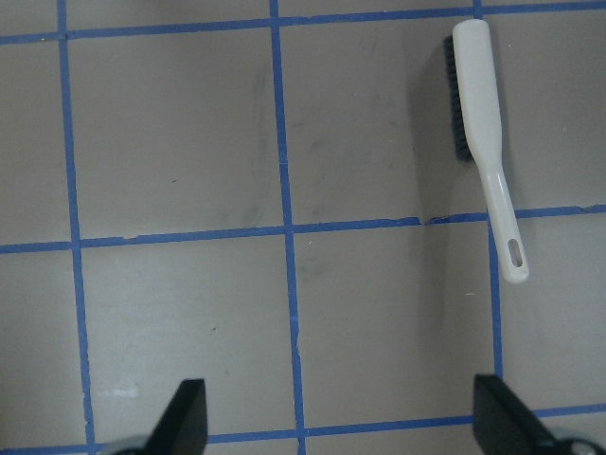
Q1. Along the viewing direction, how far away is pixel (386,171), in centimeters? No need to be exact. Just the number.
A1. 51

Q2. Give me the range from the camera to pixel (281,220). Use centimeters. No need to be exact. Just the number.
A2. 51

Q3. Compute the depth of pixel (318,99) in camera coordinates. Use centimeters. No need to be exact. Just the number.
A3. 51

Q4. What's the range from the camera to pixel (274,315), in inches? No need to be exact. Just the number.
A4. 20

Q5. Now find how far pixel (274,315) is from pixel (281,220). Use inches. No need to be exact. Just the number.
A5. 4

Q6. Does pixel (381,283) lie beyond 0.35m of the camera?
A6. yes

